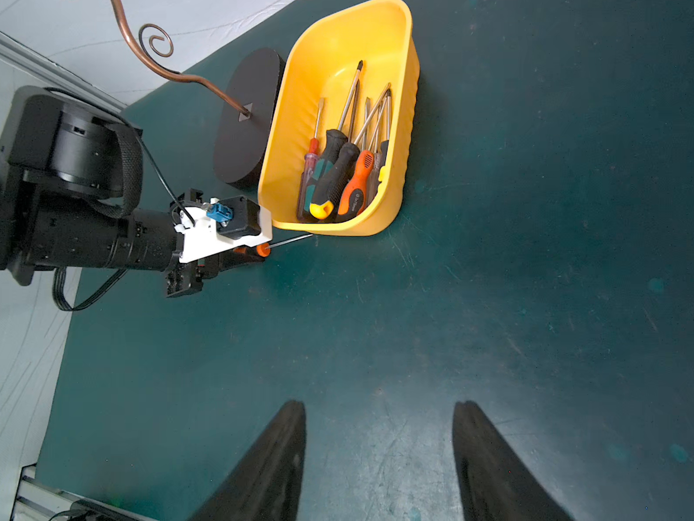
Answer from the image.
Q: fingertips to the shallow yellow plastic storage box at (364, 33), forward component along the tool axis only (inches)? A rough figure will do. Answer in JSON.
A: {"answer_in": 15}
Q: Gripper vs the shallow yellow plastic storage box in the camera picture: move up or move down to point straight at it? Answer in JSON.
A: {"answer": "up"}
